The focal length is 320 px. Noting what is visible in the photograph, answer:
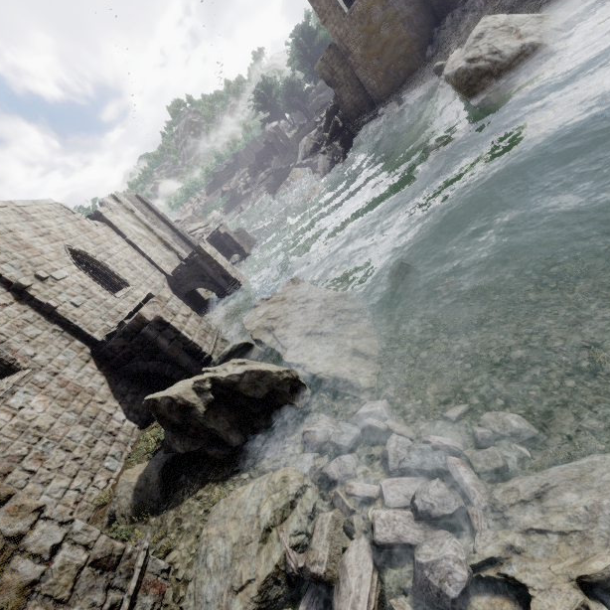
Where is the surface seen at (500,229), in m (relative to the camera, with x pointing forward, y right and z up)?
(9.40, 5.73, 2.19)

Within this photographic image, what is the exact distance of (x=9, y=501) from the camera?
4.70 metres

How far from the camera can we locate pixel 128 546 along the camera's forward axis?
18.1 feet

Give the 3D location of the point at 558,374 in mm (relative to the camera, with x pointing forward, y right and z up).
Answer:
(5274, 4197, -1146)

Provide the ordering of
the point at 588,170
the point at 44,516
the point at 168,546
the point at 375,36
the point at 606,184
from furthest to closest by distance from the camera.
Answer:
the point at 375,36, the point at 588,170, the point at 606,184, the point at 168,546, the point at 44,516

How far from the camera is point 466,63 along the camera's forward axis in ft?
44.3

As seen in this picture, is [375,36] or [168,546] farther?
[375,36]

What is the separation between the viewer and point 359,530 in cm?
460

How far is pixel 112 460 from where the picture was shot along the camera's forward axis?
9214mm

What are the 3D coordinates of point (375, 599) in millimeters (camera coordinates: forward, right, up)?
(3881, 861, -3628)

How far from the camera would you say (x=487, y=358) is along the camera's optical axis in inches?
248

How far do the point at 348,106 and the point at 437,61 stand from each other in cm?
1280

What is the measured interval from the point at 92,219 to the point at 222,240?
11.1m

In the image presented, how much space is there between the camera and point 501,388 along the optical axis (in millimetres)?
5637

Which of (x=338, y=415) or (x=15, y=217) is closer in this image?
(x=338, y=415)

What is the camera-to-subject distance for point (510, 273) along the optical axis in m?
7.75

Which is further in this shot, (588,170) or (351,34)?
(351,34)

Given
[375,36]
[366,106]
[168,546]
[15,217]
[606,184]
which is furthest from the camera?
[366,106]

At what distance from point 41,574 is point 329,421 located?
516cm

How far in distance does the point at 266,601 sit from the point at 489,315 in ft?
22.1

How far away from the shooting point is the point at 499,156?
12886mm

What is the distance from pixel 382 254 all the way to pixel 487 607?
33.8ft

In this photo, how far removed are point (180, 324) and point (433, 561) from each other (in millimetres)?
10484
